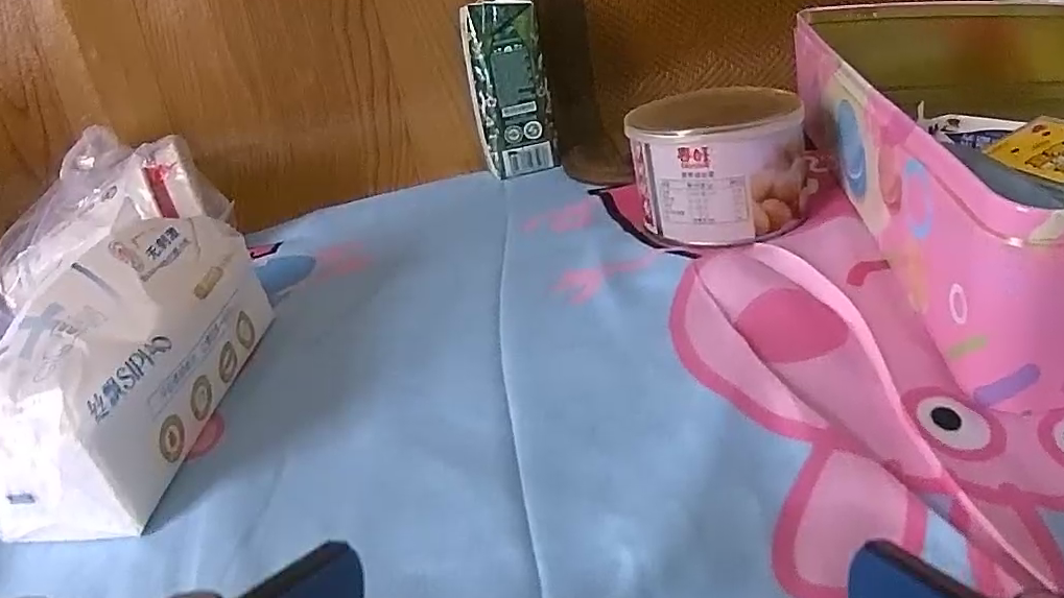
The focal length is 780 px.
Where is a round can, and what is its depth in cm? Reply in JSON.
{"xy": [715, 157], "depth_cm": 32.3}
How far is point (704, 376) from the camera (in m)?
0.26
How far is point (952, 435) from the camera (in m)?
0.22
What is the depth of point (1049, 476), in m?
0.20
